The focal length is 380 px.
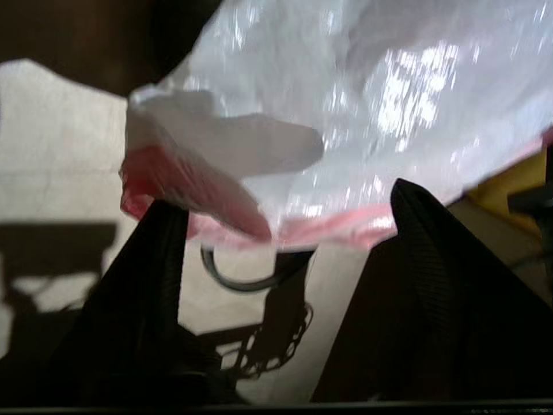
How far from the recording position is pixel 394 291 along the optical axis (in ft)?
3.527

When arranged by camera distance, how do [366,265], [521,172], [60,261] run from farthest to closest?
[366,265] > [521,172] > [60,261]

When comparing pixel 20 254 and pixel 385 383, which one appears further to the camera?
pixel 385 383

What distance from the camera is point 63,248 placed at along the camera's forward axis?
506 mm

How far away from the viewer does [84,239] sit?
0.518 m

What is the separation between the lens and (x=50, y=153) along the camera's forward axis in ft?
1.452

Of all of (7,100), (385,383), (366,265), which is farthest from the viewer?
(385,383)

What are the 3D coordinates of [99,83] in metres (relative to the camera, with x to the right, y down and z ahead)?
(-0.211, -0.147, 0.436)

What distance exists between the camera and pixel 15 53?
0.382m

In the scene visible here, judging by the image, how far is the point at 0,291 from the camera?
488mm

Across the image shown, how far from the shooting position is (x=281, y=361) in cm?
93.4

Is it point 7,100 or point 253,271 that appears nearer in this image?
point 7,100

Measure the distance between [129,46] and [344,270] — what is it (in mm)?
655

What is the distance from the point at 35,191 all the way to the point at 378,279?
81.1 cm

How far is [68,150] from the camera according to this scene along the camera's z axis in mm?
452

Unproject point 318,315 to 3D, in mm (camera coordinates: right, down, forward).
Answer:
(98, 263, 922)

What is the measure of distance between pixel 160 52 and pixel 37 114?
0.158 m

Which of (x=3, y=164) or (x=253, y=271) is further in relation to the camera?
(x=253, y=271)

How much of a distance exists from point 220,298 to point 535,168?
595 mm

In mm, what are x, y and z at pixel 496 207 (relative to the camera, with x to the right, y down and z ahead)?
(414, 0, 735)

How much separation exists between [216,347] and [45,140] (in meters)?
0.528

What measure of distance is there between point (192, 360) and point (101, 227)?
0.359 meters

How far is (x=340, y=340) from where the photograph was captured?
104.4cm
